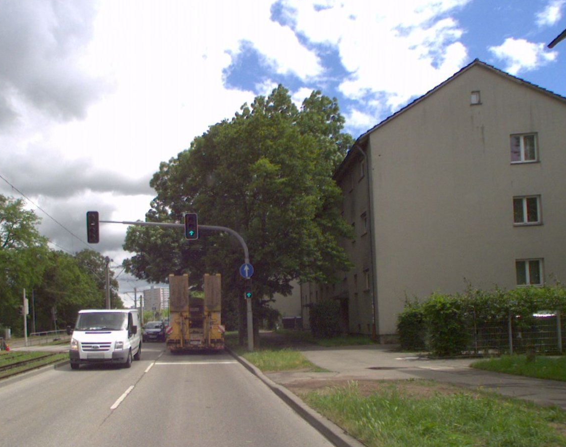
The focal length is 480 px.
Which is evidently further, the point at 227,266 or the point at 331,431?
the point at 227,266

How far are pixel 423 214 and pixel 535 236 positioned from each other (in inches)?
189

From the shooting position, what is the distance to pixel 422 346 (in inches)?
772

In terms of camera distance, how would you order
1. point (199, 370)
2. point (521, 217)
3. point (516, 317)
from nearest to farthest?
1. point (199, 370)
2. point (516, 317)
3. point (521, 217)

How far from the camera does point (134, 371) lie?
44.7 feet

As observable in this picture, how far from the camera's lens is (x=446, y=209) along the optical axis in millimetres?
24041

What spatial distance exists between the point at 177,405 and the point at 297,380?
3721 millimetres

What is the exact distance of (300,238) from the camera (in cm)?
2022

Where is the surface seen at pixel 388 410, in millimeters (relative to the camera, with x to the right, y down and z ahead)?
(1353, 2422, 6384)

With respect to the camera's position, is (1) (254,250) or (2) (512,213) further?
(2) (512,213)

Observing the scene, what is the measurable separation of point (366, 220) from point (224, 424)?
20.3 metres

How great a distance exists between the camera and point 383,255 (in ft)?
76.8

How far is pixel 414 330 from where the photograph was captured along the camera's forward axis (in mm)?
19726

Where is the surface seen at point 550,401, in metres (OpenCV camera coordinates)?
(4.02, 2.75, 8.00)

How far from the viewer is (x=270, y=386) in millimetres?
10508

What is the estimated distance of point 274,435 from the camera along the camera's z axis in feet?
19.9

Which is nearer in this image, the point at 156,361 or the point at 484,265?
the point at 156,361

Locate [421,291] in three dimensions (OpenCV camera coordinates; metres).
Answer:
(6.01, 3.13, 23.22)

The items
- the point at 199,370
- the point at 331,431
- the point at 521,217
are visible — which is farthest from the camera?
the point at 521,217

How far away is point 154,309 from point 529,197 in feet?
200

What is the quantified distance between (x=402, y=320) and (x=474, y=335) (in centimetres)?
374

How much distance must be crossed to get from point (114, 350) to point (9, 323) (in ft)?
159

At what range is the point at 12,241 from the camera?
46966mm
